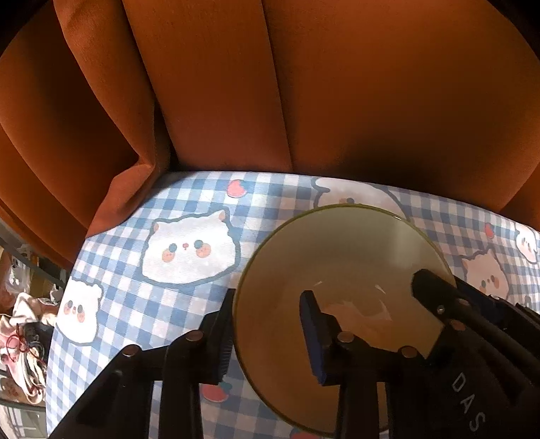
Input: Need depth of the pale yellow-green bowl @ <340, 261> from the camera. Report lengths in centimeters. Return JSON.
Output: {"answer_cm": 13.5}
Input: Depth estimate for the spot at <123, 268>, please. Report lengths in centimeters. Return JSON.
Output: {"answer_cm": 18.5}
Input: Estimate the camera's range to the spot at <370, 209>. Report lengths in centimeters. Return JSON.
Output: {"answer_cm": 12.3}
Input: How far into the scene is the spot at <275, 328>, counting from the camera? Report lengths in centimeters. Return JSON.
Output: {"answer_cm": 11.2}
